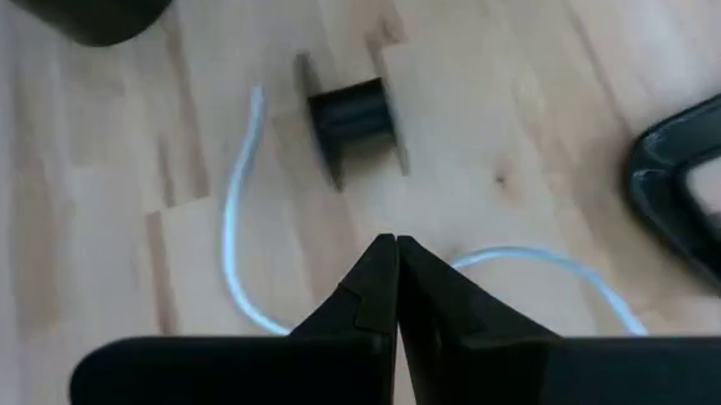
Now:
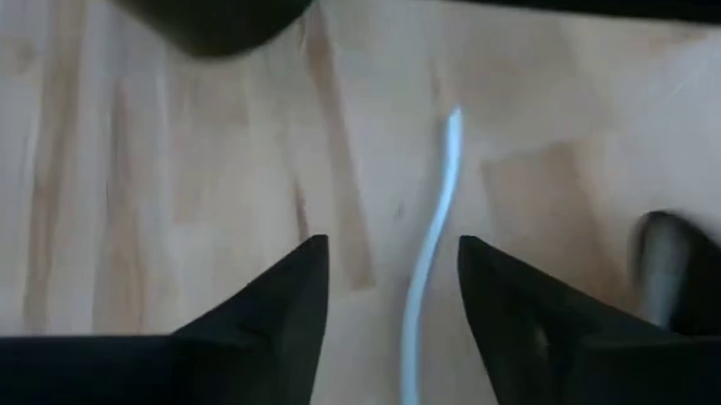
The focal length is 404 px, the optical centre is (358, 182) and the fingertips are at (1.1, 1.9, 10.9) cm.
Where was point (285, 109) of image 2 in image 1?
[150, 83]
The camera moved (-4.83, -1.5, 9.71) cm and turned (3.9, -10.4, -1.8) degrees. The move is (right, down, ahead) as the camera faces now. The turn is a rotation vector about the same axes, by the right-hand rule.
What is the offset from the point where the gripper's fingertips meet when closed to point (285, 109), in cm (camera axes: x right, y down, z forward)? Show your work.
Same point in image 1: (150, 83)
Lens distortion: small
With the camera's turn undone = (150, 83) rotated by (-3.9, 10.4, 1.8) degrees = (240, 113)
Disparity in x = 240 − 285 = -45 px
Pixels from centre = 240 − 358 = -118 px
Depth = (focal length × move right − pixels from centre × move ahead) / disparity = (404 × (-4.83) − (-118) × 9.71) / (-45) = (-1951.32 − (-1145.78)) / (-45) = -805.54 / (-45) = 17.9 cm
Right of the camera = (x − centre x) × depth / focal length = (285 − 358) × 17.9 / 404 = -3.2 cm
Down from the camera = (y − centre y) × depth / focal length = (109 − 182) × 17.9 / 404 = -3.2 cm
Offset = (right, down, depth) − fingertips = (-3.2, -3.2, 17.9) − (1.1, 1.9, 10.9) = (-4.3, -5.1, 7.0) cm
Between the fingers? no
